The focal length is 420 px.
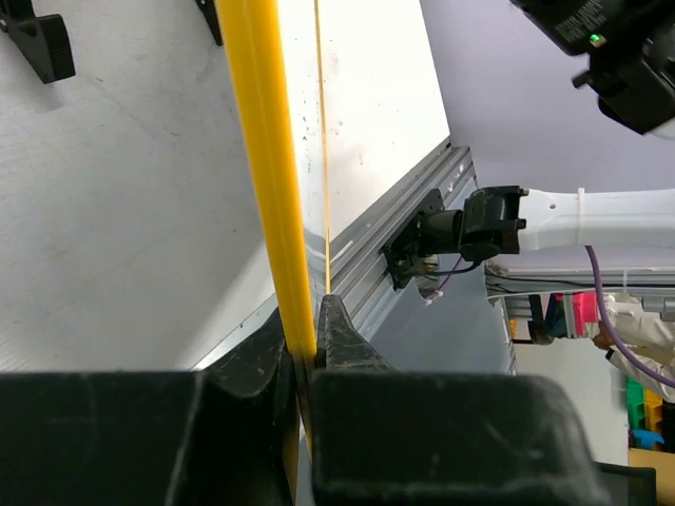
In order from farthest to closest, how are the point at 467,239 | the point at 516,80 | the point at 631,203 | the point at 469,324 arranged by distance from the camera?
the point at 469,324
the point at 516,80
the point at 467,239
the point at 631,203

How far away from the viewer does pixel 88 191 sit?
25.0 centimetres

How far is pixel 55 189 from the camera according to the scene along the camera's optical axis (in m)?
0.236

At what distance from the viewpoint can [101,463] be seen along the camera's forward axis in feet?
0.099

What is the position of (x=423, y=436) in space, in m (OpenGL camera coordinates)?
(0.007, -0.014, -0.031)

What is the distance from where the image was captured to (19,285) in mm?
220

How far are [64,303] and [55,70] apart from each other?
0.128 metres

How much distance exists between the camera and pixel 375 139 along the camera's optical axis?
1.748 feet

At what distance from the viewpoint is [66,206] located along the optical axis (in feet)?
0.789

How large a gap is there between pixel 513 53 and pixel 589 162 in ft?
0.755

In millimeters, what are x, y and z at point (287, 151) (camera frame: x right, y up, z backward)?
(-6, 15, -60)

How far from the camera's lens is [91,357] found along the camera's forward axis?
0.248 metres

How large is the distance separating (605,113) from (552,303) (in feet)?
4.690

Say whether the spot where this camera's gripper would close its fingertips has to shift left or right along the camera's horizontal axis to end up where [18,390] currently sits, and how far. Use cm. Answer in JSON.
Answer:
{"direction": "left", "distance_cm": 2.0}

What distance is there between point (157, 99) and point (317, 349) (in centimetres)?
26.4

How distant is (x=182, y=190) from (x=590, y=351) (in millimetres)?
2991

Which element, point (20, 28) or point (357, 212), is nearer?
point (20, 28)

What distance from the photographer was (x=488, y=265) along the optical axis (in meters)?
0.877

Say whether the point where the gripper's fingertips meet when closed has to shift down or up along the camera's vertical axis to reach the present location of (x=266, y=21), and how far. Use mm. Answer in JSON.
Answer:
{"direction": "up", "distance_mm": 45}

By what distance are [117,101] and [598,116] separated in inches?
28.25

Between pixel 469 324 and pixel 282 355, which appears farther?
pixel 469 324

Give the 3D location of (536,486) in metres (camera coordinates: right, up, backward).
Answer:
(0.015, -0.016, -0.029)

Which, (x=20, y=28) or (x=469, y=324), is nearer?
(x=20, y=28)

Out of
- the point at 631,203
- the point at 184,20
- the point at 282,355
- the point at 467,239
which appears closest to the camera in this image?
the point at 282,355

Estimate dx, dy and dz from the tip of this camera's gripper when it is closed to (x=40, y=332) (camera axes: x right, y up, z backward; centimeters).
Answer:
(-15.5, -2.5, -7.8)

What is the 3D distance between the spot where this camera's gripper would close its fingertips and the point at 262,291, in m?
0.220

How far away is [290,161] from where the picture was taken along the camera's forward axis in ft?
0.203
